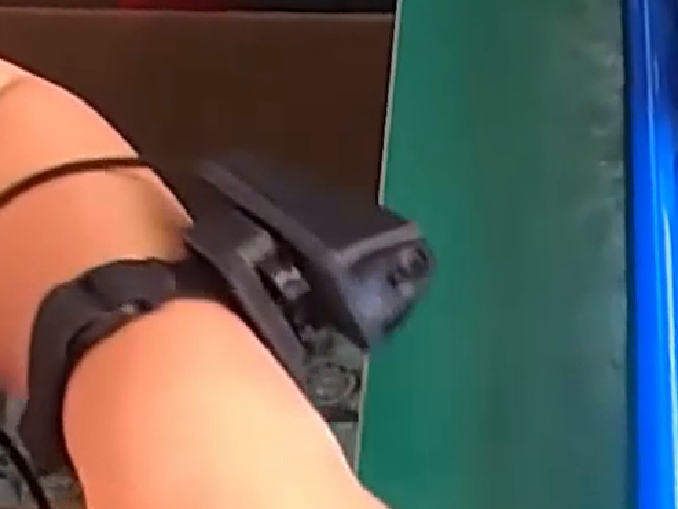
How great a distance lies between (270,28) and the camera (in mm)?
870

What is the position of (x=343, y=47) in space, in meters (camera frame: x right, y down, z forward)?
(0.004, -0.168, 0.850)

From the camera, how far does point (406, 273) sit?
266 millimetres

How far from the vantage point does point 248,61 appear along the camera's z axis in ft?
2.915

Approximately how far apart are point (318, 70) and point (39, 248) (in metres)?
0.572

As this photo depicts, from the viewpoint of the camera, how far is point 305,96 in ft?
2.924

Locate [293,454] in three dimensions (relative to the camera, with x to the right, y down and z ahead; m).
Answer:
(-0.009, 0.041, 0.229)

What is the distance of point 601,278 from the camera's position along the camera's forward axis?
1.061 ft

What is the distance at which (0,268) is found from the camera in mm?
329

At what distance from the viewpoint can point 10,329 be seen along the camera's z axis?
0.347m

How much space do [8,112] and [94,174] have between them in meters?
0.059

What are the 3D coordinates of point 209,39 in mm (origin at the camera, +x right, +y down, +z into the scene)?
(-105, -180, 887)

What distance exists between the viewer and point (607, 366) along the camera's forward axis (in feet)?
0.986

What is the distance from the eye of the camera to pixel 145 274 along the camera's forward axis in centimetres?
27.0
